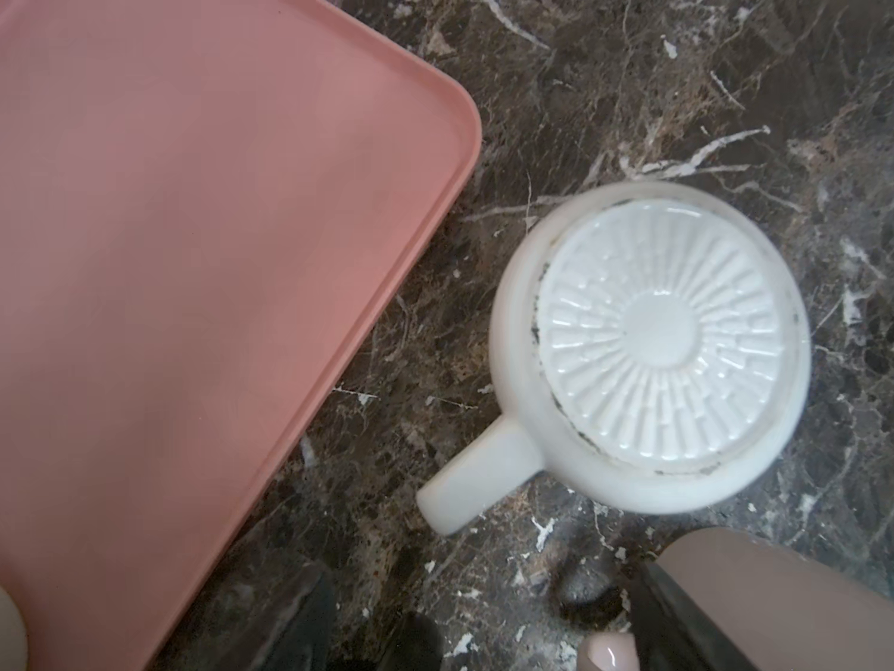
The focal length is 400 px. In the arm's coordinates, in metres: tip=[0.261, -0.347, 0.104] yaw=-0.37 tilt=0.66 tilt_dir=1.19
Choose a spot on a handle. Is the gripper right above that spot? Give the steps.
Handle: pixel (501, 460)
Going straight down, the gripper lands at: (478, 517)
Gap right in the image: about 0.007 m
Gap up in the image: about 0.027 m
Image right, in the arm's axes = (cos(yaw), sin(yaw)) = (cos(-0.37), sin(-0.37)) = (0.932, -0.362)
Image up, in the arm's axes = (-sin(yaw), cos(yaw)) = (0.362, 0.932)
Move = gap right * image right + gap up * image up = 0.007 * (0.932, -0.362) + 0.027 * (0.362, 0.932) = (0.016, 0.023) m
New position = tip + move = (0.261, -0.347) + (0.016, 0.023) = (0.277, -0.324) m
Distance to move = sqrt(0.016^2 + 0.023^2) = 0.028 m
Lined up (within 0.02 m)? 0.028 >= 0.02, so no
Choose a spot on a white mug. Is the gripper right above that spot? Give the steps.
White mug: pixel (651, 323)
Going straight down, the gripper lands at: (478, 517)
Gap right in the image: about 0.048 m
Gap up in the image: about 0.061 m
Image right, in the arm's axes = (cos(yaw), sin(yaw)) = (cos(-0.37), sin(-0.37)) = (0.932, -0.362)
Image up, in the arm's axes = (-sin(yaw), cos(yaw)) = (0.362, 0.932)
Move = gap right * image right + gap up * image up = 0.048 * (0.932, -0.362) + 0.061 * (0.362, 0.932) = (0.067, 0.039) m
New position = tip + move = (0.261, -0.347) + (0.067, 0.039) = (0.328, -0.308) m
Distance to move = sqrt(0.067^2 + 0.039^2) = 0.078 m
Lined up (within 0.02 m)? 0.078 >= 0.02, so no
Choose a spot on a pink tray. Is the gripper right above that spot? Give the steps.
Pink tray: pixel (191, 172)
Going straight down, the gripper lands at: (478, 517)
Gap right in the image: about -0.144 m
Gap up in the image: about 0.160 m
Image right, in the arm's axes = (cos(yaw), sin(yaw)) = (cos(-0.37), sin(-0.37)) = (0.932, -0.362)
Image up, in the arm's axes = (-sin(yaw), cos(yaw)) = (0.362, 0.932)
Move = gap right * image right + gap up * image up = -0.144 * (0.932, -0.362) + 0.160 * (0.362, 0.932) = (-0.076, 0.201) m
New position = tip + move = (0.261, -0.347) + (-0.076, 0.201) = (0.185, -0.146) m
Distance to move = sqrt((-0.076)^2 + 0.201^2) = 0.215 m
Lined up (within 0.02 m)? 0.215 >= 0.02, so no
